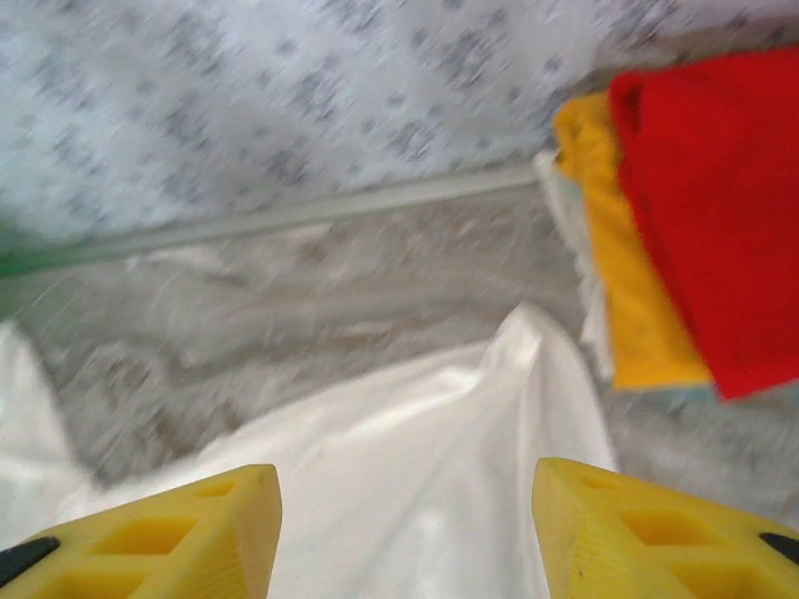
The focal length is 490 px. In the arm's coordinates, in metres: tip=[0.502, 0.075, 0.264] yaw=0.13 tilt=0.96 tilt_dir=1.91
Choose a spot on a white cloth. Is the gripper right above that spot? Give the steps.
White cloth: at (406, 462)
Spot straight below the gripper: (518, 531)
Error right in the image: about -0.071 m
Error up in the image: about 0.046 m
Image right, in the arm's axes = (cos(yaw), sin(yaw)) = (cos(0.13), sin(0.13)) = (0.992, 0.130)
Image up, in the arm's axes = (-sin(yaw), cos(yaw)) = (-0.130, 0.992)
Move = error right * image right + error up * image up = -0.071 * (0.992, 0.130) + 0.046 * (-0.130, 0.992) = (-0.076, 0.036) m
New position = tip + move = (0.502, 0.075) + (-0.076, 0.036) = (0.426, 0.111) m
Distance to move = sqrt((-0.076)^2 + 0.036^2) = 0.084 m
Lined up (within 0.02 m)? 0.084 >= 0.02, so no
